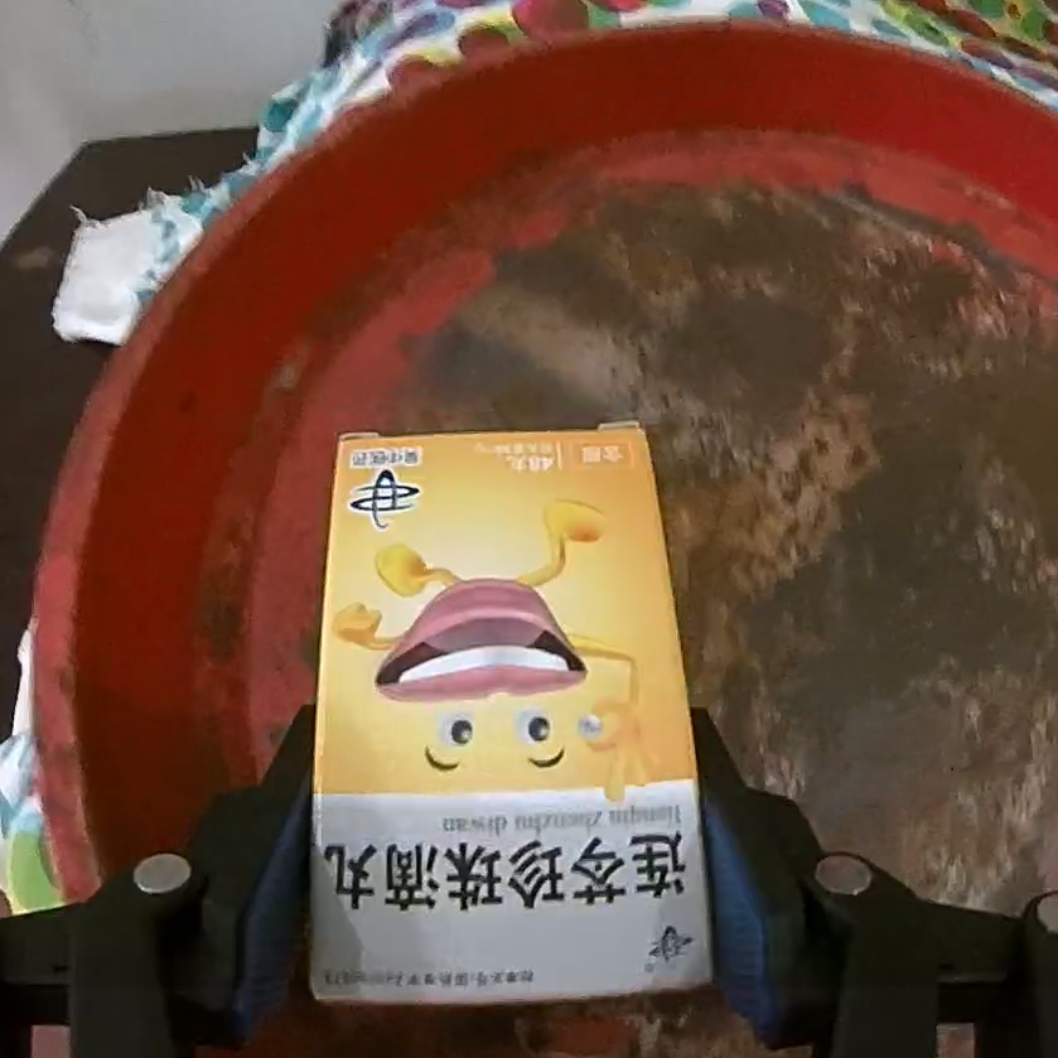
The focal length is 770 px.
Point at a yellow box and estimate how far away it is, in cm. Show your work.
Pixel: (503, 781)
Opposite edges: (317, 723), (687, 708)
Apparent size = √((687 - 317)² + (723 - 708)²) = 370 px
Real size ≈ 4.9 cm
Distance from the camera = focal length · real size / apparent size = 770 · 4.9 / 370 = 10.2 cm
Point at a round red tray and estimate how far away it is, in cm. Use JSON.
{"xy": [1043, 581], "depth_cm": 14.1}
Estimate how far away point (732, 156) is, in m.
0.205
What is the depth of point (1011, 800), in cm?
11.9
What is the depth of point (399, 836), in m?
0.090
